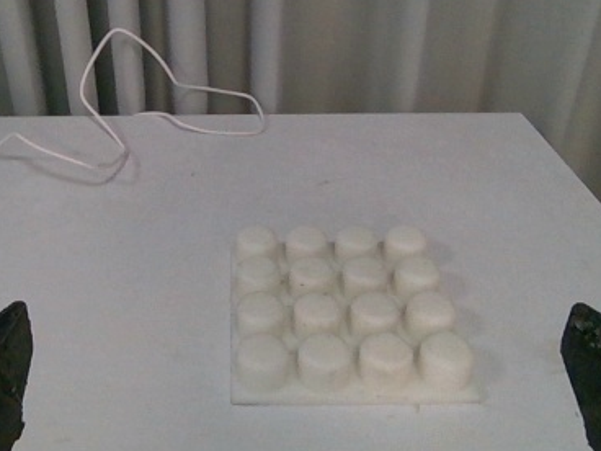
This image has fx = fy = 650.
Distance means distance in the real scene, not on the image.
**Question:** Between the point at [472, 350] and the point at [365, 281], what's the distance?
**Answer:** 0.078m

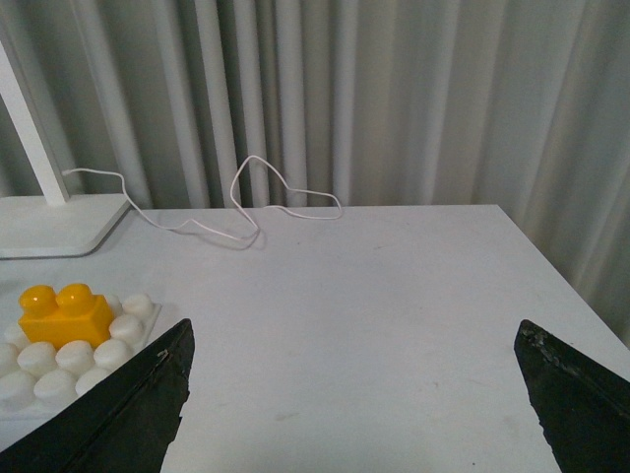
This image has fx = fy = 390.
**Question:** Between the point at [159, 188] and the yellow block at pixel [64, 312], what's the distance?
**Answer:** 0.369m

